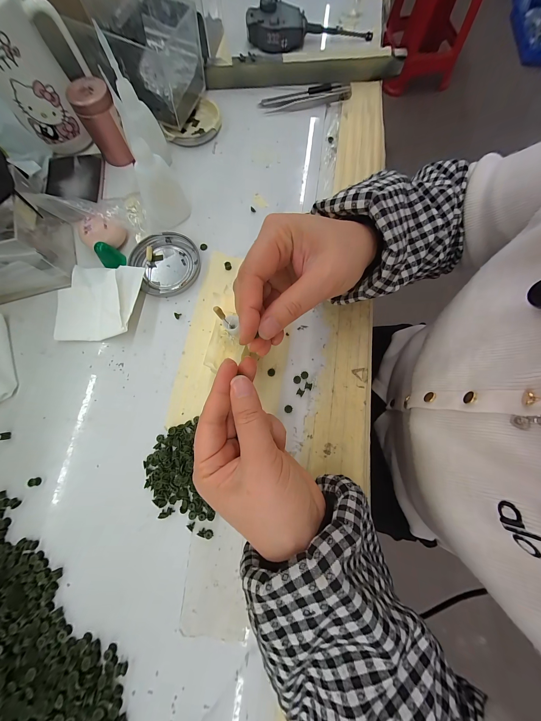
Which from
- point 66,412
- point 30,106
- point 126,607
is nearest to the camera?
point 126,607

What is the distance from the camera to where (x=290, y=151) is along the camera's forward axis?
12.52 inches

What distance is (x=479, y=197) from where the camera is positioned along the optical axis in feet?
0.764

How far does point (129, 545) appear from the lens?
0.696 feet

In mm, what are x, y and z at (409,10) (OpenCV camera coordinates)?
(818, -2061, 1398)

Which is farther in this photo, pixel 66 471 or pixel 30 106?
pixel 30 106

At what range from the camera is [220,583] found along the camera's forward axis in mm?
204

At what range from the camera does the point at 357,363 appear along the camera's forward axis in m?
0.248

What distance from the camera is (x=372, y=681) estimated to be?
0.124 meters

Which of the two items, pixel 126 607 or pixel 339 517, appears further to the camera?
pixel 126 607

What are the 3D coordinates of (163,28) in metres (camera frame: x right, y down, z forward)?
(-0.130, -0.402, 0.288)

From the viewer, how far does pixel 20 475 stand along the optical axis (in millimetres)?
225

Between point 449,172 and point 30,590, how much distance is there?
0.553m

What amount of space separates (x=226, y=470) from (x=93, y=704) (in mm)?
214

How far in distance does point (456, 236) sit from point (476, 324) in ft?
0.406

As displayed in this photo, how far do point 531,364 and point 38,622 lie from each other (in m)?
0.420

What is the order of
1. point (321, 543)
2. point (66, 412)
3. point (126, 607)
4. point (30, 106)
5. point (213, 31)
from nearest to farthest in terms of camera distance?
point (321, 543), point (126, 607), point (66, 412), point (30, 106), point (213, 31)

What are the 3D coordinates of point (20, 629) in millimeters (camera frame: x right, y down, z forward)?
(-198, 213, 188)

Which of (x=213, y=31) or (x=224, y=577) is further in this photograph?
(x=213, y=31)

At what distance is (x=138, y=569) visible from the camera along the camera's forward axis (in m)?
0.208

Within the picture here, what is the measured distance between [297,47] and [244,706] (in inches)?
30.47

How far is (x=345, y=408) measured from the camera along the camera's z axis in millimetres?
237

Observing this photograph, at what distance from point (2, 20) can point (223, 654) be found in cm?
59.3
